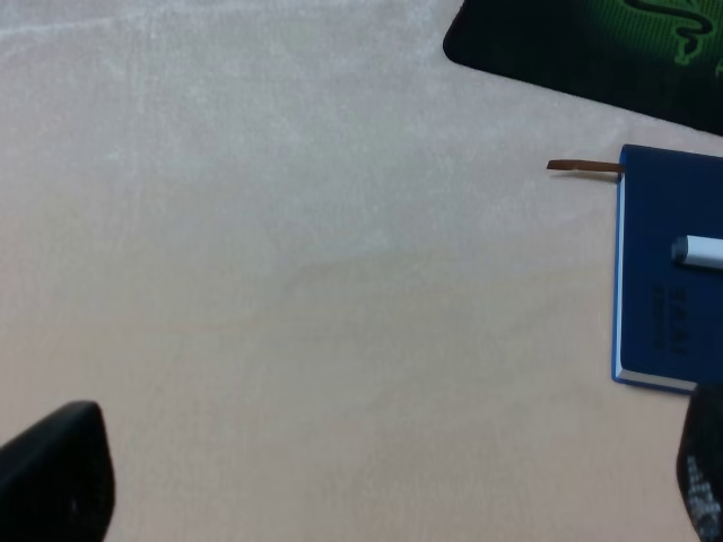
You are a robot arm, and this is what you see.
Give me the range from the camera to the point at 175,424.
That's 355 millimetres.
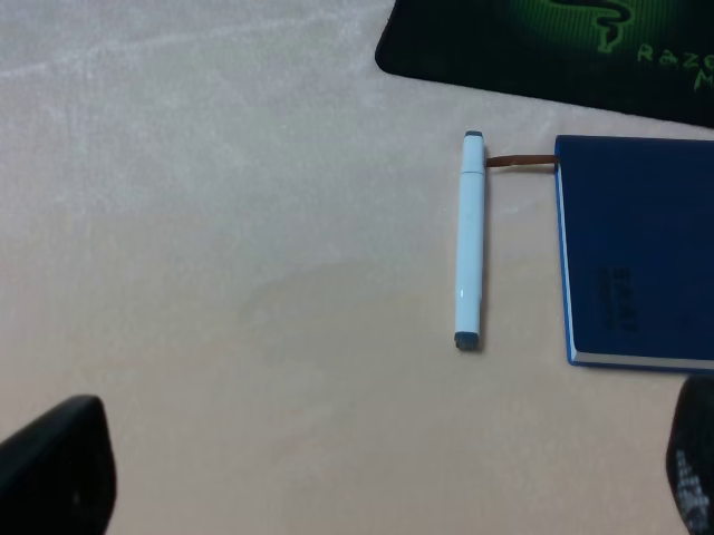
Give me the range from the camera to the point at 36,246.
That's 423 millimetres.
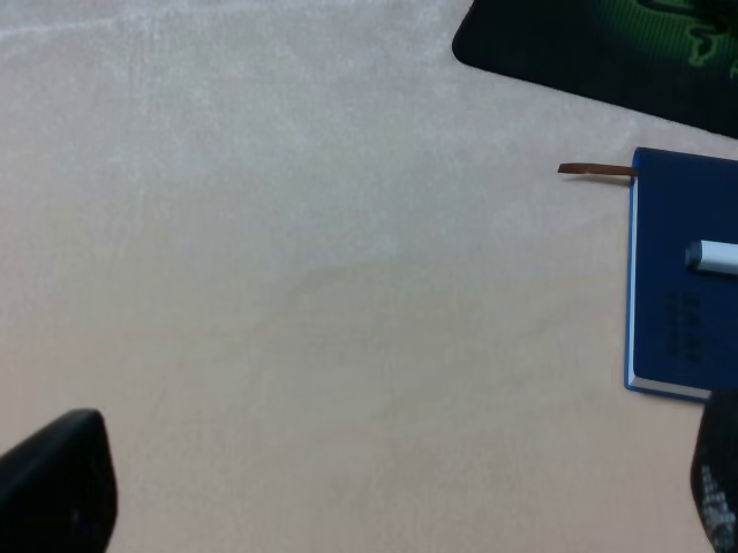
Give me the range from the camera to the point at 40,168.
That's 441 millimetres.
